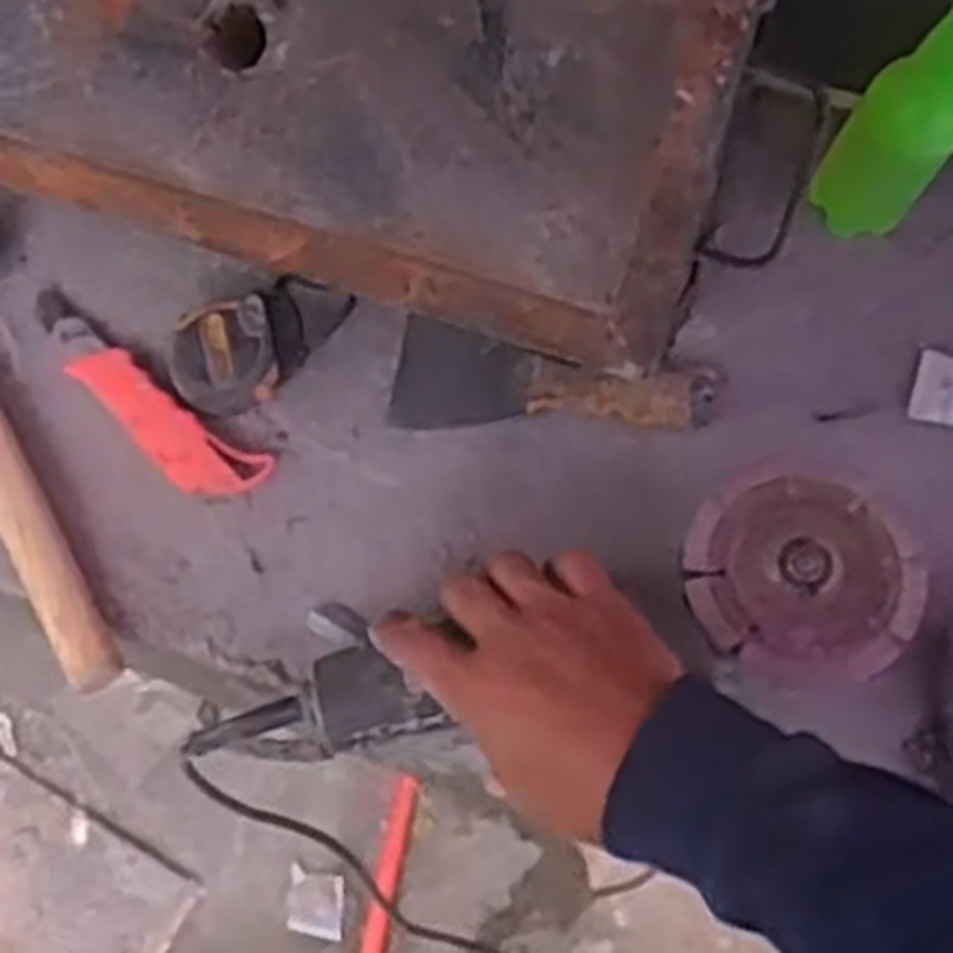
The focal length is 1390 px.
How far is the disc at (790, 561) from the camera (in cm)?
64.2
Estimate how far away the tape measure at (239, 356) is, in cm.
77.0
